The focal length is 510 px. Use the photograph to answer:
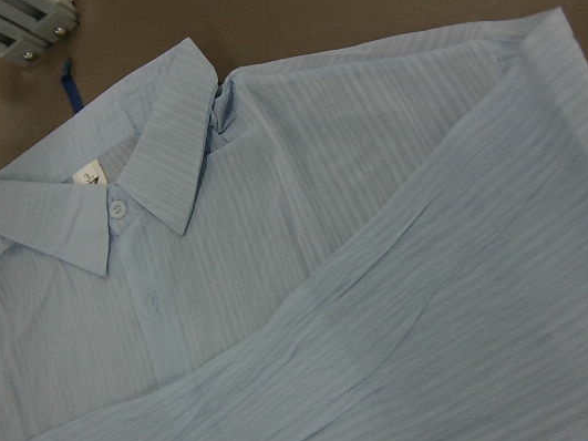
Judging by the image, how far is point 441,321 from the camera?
0.837 ft

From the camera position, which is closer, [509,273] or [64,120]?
[509,273]

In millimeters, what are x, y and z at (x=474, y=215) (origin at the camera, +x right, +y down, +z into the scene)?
(89, -2, 254)

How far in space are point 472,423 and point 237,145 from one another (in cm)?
19.8

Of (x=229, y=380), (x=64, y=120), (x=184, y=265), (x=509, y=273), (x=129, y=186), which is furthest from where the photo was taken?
(x=64, y=120)

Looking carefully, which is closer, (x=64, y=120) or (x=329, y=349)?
(x=329, y=349)

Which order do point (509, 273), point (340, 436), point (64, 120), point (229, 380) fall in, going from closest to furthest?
point (509, 273)
point (340, 436)
point (229, 380)
point (64, 120)

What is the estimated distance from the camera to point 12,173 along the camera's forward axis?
1.272 ft

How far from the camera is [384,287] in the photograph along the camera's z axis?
26.8 cm

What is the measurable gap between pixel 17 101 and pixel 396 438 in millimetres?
363

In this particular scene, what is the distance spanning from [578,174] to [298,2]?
185 mm

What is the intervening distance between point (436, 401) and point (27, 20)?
1.170 feet

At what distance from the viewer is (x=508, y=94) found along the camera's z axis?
9.81 inches

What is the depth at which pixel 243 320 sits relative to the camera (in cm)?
30.0

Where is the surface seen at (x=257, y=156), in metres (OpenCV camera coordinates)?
(-0.022, -0.038, 0.306)

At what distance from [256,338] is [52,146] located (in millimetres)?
213

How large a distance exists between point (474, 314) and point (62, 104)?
0.317 metres

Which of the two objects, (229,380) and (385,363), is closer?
(385,363)

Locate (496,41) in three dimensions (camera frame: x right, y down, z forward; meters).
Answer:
(0.102, -0.090, 0.259)

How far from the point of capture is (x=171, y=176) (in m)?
0.329

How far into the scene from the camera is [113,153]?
1.154 ft

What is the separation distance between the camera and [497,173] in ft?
0.820

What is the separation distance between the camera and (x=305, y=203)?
0.956ft
